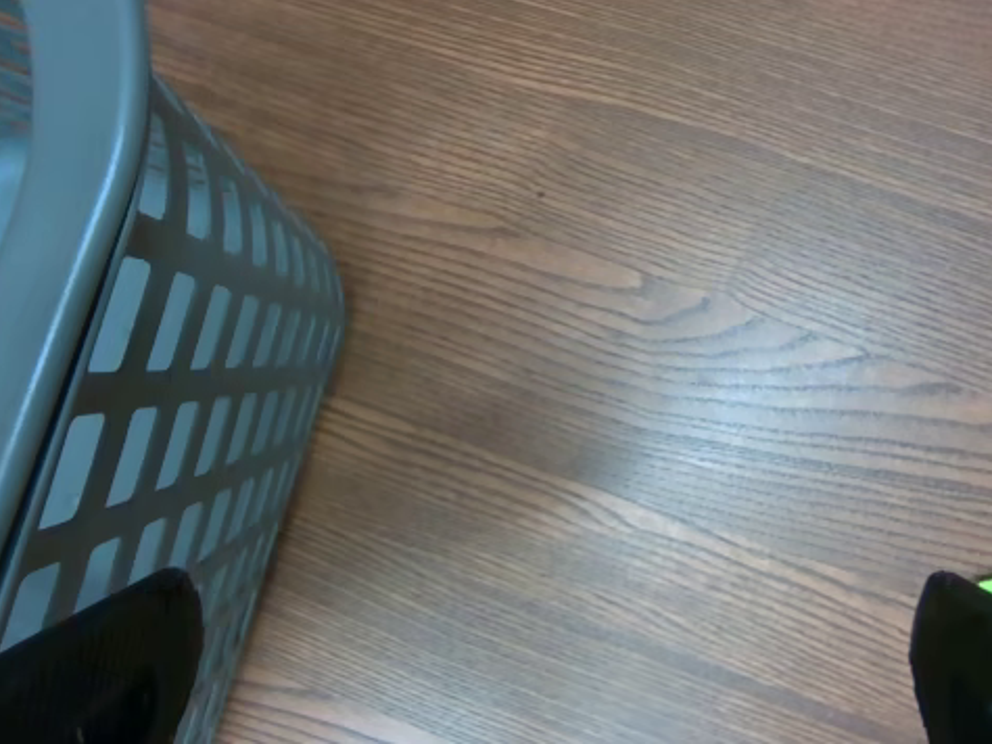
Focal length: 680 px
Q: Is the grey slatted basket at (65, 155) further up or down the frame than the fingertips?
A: up
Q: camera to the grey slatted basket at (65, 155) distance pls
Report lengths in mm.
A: 130 millimeters
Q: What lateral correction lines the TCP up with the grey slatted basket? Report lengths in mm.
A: 93 millimeters left
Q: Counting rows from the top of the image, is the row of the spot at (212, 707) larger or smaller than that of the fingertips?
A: larger
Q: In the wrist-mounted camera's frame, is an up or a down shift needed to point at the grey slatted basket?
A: up
